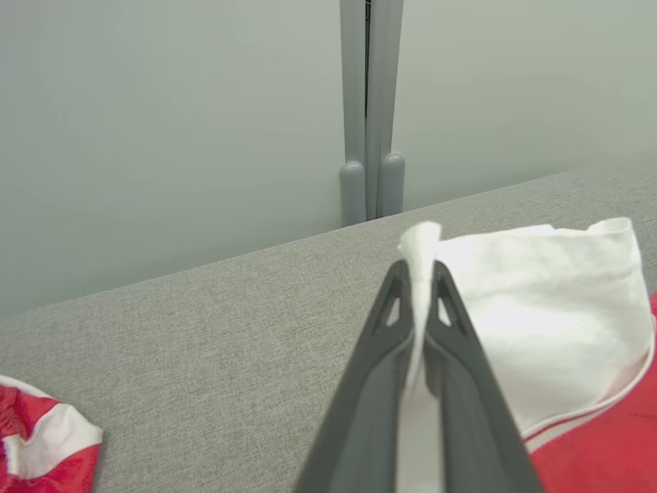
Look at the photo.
please estimate depth for the spot at pixel [28, 146]
I need it in millimeters. Answer in a sentence.
Answer: Along the camera's viewing axis, the spot at pixel [28, 146] is 499 mm out.
If you measured from the camera, would the spot at pixel [479, 382] or the spot at pixel [209, 127] be closer? Answer in a sentence.
Answer: In the depth comparison of the spot at pixel [479, 382] and the spot at pixel [209, 127], the closer one is the spot at pixel [479, 382].
From the camera's point of view, which is nearer: the spot at pixel [144, 451] or the spot at pixel [205, 85]? Answer in a sentence.
Answer: Comparing the spot at pixel [144, 451] and the spot at pixel [205, 85], the smaller distance from the camera belongs to the spot at pixel [144, 451].
The spot at pixel [28, 146] is how far from the spot at pixel [479, 382] (millimeters)? Answer in a sentence.
Answer: Taking depth into account, the spot at pixel [479, 382] and the spot at pixel [28, 146] are 570 mm apart.
camera to the spot at pixel [264, 388] distance pls
I need it in millimeters. Answer in a sentence.
Answer: The spot at pixel [264, 388] lies at roughly 257 mm from the camera.
From the viewpoint of this shot, is the spot at pixel [303, 34] under 200 mm away? Return a boolean.
Answer: False
